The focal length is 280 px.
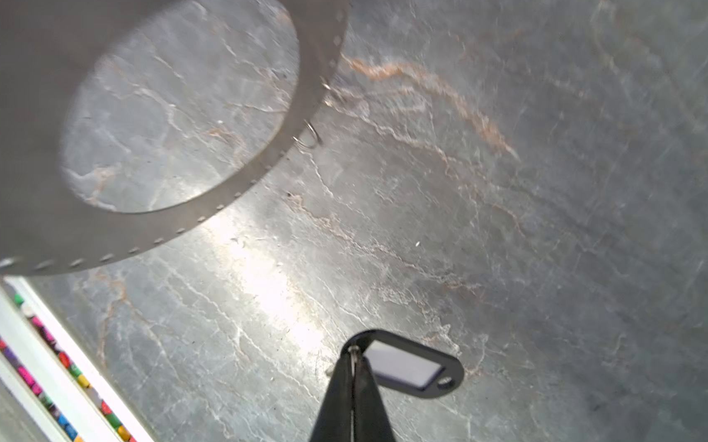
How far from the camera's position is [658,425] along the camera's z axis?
18.6 centimetres

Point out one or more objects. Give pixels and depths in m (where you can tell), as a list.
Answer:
- table [550, 233]: 0.181 m
- black tag [410, 369]

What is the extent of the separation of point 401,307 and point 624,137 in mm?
174

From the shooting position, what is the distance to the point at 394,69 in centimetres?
17.8

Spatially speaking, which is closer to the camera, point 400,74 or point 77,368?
point 400,74

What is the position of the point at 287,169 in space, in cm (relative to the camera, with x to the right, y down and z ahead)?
(-4.3, -3.2, 18.3)

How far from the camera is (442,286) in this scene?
18.4 centimetres

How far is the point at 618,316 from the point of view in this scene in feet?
0.600

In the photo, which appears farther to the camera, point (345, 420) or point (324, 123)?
point (324, 123)

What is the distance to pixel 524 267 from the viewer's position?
0.182 metres

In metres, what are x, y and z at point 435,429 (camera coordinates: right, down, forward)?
(0.054, 0.129, 0.189)

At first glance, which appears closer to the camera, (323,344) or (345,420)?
(345,420)

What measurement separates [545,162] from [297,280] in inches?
6.88

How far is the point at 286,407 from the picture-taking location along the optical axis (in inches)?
7.49

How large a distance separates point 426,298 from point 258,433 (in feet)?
0.469

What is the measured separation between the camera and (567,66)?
6.94 inches

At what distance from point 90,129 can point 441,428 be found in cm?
30.1

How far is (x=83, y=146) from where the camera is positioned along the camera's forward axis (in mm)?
186
